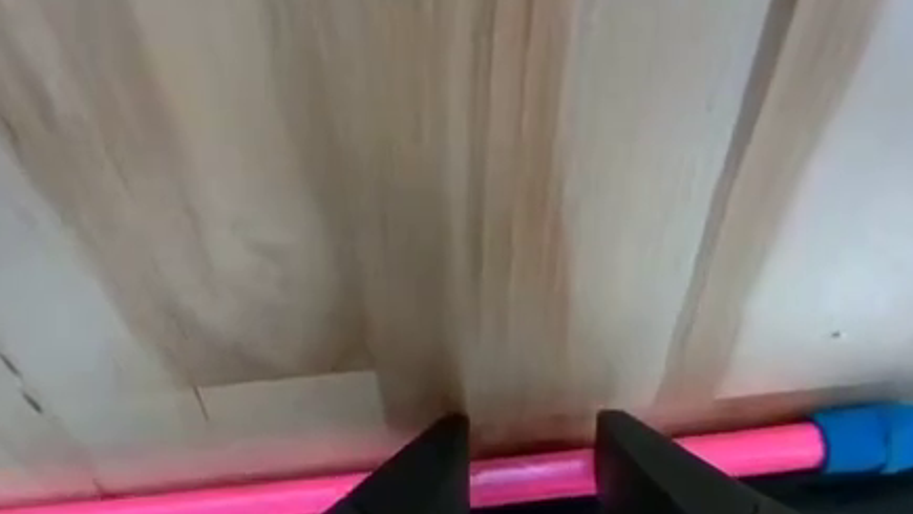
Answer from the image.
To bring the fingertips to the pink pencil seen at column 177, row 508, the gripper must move six centimetres to the left, one centimetre down and one centimetre back.
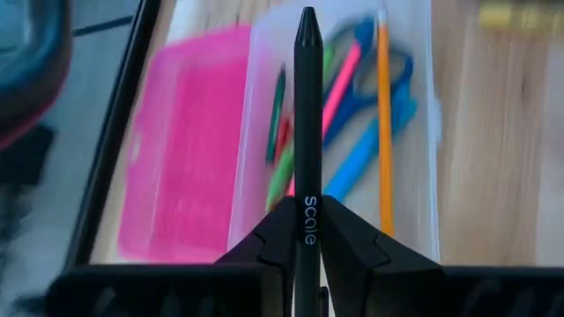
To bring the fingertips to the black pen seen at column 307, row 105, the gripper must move zero centimetres to the left, four centimetres up and zero centimetres back.
